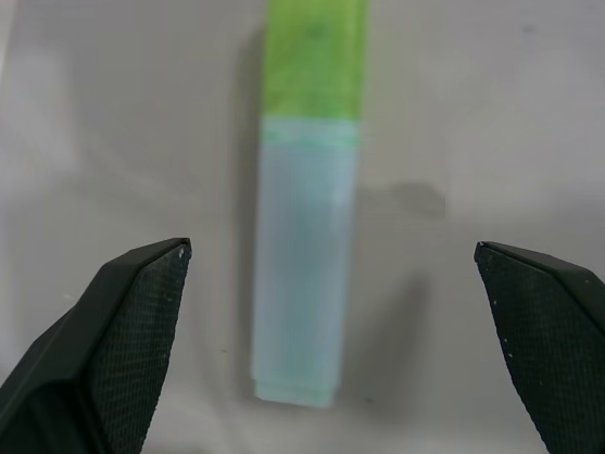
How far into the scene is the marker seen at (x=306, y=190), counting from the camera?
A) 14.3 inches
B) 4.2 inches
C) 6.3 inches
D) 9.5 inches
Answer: B
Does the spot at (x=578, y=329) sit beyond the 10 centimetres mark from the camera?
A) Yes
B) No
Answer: B
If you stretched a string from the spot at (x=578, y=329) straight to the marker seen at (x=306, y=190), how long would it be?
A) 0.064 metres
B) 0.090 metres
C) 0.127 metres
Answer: A
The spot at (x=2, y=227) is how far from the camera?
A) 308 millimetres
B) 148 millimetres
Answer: B
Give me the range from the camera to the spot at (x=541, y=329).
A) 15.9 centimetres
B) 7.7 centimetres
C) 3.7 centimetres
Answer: B
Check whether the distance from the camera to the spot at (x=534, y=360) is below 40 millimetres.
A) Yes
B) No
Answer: B
